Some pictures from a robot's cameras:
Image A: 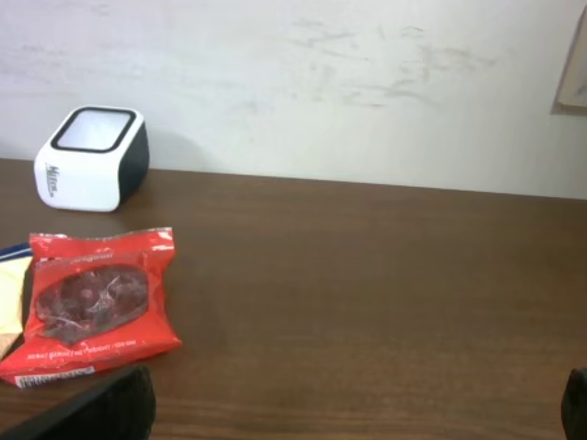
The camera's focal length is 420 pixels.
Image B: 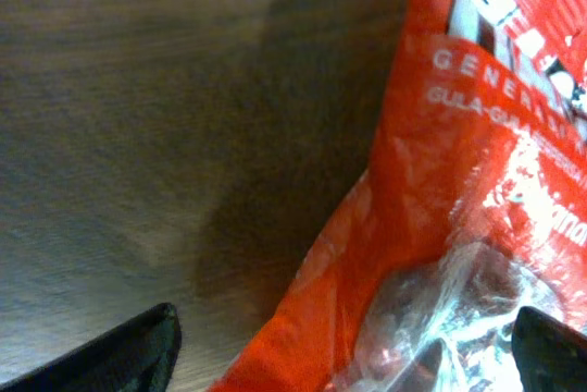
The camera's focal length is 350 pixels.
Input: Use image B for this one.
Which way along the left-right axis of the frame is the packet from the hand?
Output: Right
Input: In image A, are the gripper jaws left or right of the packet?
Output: Right
